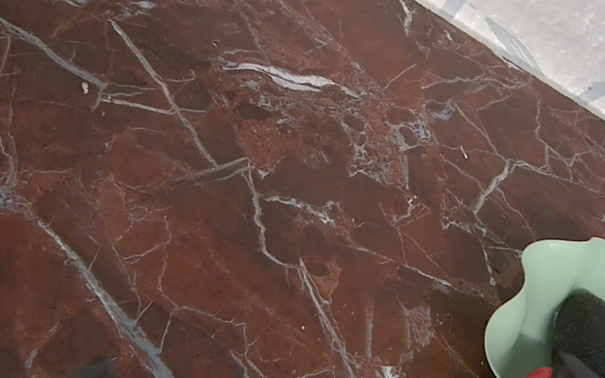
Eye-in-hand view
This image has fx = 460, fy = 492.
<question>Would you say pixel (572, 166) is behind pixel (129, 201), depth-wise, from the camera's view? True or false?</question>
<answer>true</answer>
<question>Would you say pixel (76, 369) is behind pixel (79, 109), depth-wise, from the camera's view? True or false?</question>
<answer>false</answer>
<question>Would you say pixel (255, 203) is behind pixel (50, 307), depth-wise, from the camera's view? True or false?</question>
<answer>true</answer>
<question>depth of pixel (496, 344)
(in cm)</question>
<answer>29.7 cm</answer>
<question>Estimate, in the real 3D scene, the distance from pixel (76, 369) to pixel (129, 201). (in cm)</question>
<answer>9.3 cm</answer>
